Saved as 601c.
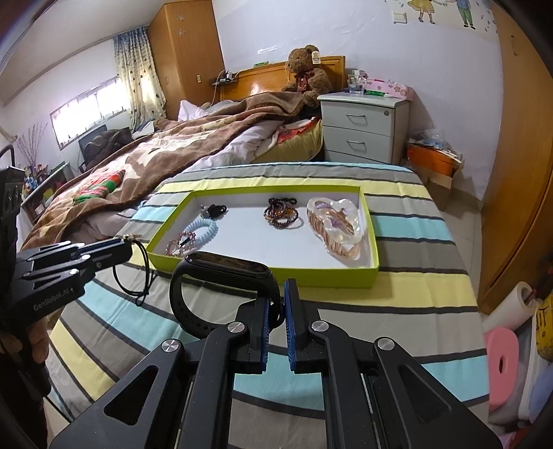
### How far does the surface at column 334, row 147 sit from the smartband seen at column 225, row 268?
roughly 1095 millimeters

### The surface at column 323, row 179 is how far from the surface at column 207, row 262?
roughly 320 millimeters

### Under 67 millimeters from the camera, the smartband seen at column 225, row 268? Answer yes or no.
no

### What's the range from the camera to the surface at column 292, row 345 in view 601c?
roughly 72 millimeters

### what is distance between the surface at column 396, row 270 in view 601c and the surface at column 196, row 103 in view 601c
roughly 2313 millimeters

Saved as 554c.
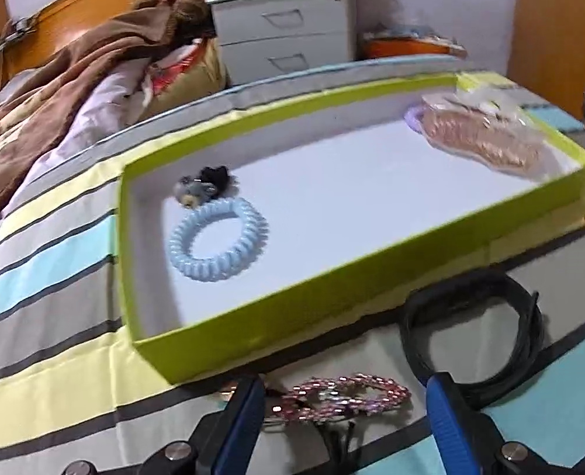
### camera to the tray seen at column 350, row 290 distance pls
roughly 142 millimeters

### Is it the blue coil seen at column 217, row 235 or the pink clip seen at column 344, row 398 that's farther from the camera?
the blue coil

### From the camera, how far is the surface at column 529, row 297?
roughly 127 millimeters

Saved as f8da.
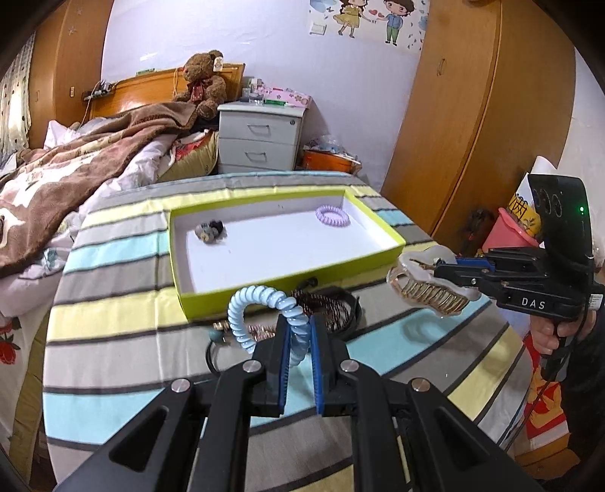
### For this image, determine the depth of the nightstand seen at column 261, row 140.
roughly 969 millimeters

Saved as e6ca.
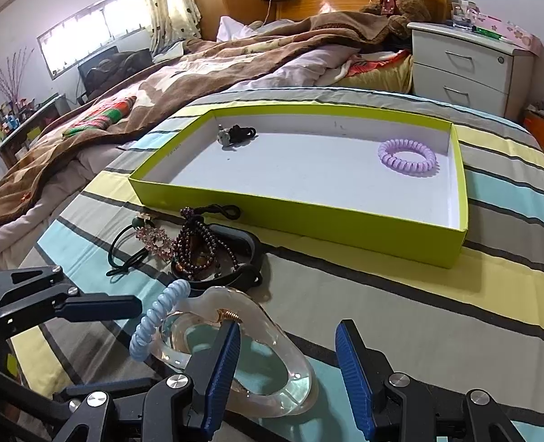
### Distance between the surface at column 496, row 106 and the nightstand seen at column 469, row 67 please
roughly 155 millimeters

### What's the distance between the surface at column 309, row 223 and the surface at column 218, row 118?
roughly 225 millimeters

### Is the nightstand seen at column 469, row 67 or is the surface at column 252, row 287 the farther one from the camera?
the nightstand seen at column 469, row 67

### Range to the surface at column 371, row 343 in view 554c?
roughly 142 millimeters

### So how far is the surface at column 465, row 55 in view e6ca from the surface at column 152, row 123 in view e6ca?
roughly 959 millimeters

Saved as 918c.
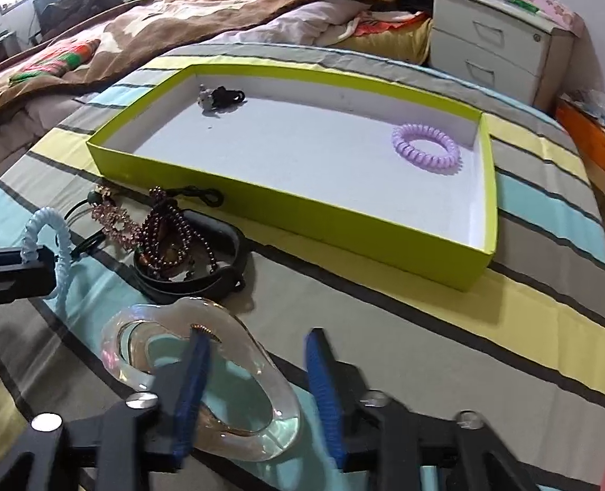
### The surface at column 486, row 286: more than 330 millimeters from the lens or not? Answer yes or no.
no

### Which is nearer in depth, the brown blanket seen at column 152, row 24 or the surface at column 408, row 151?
the surface at column 408, row 151

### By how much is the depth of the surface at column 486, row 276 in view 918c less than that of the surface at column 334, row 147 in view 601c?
868 millimeters

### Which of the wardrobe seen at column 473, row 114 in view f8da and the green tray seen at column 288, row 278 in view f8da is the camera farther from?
the wardrobe

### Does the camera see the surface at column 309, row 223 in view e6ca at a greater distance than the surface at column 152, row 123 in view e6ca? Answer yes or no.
no

